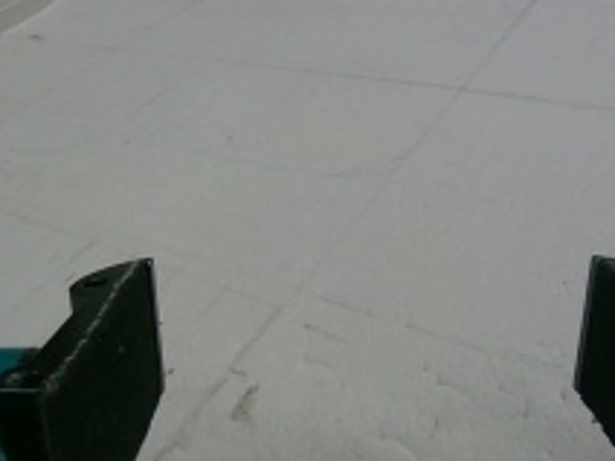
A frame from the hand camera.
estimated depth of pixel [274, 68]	12.0 in
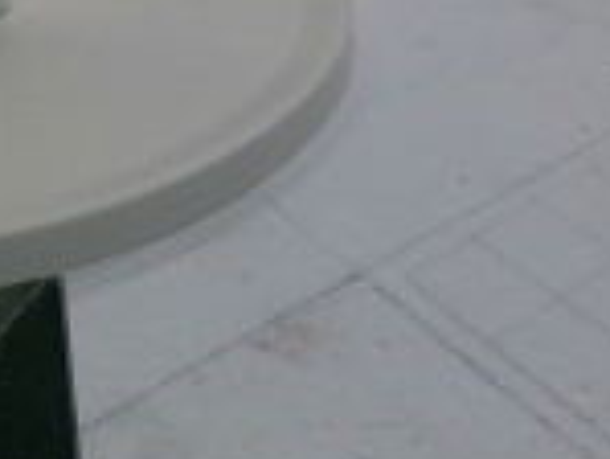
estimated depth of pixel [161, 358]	6.6 in
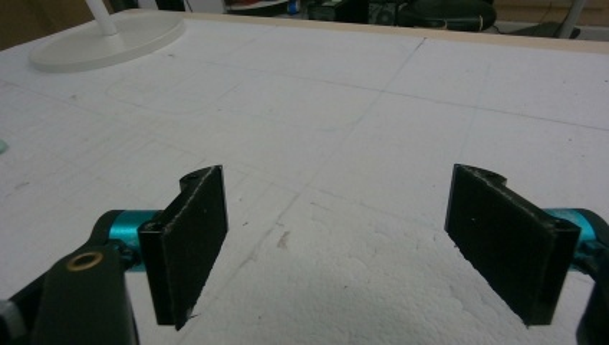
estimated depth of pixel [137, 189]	8.0 in
